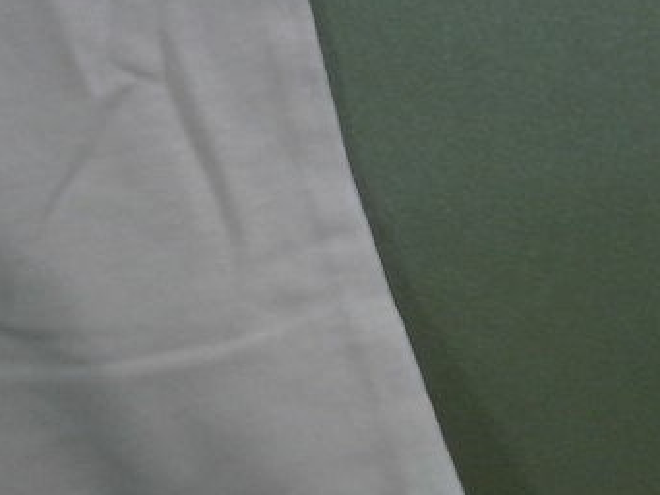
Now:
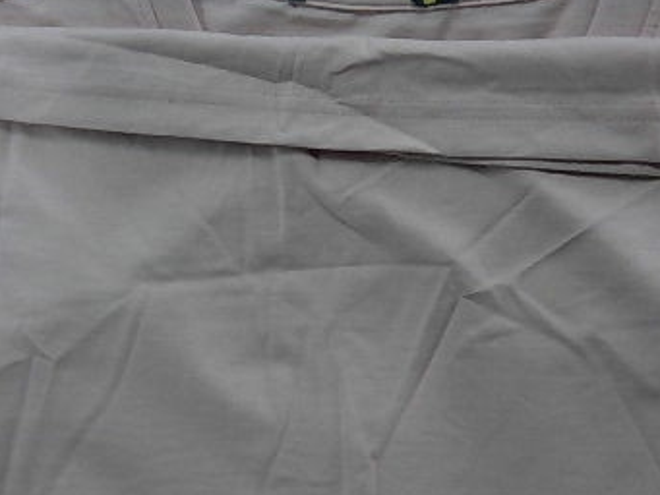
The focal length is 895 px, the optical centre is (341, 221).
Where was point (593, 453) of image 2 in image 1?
out of view
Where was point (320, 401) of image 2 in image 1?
out of view
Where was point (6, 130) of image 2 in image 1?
out of view
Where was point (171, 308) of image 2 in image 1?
out of view
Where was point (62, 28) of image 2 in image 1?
out of view
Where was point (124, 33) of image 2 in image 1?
out of view
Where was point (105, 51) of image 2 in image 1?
out of view
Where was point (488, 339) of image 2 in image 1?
out of view
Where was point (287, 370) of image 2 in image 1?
out of view
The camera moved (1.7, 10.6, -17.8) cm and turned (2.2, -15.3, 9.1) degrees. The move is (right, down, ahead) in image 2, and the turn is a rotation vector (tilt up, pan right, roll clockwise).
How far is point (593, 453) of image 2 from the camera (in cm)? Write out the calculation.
Match in image 1: out of view, so can't triangulate
Estimated depth ≈ 29.9 cm
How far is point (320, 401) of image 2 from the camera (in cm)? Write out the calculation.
Match in image 1: out of view, so can't triangulate
Estimated depth ≈ 32.5 cm
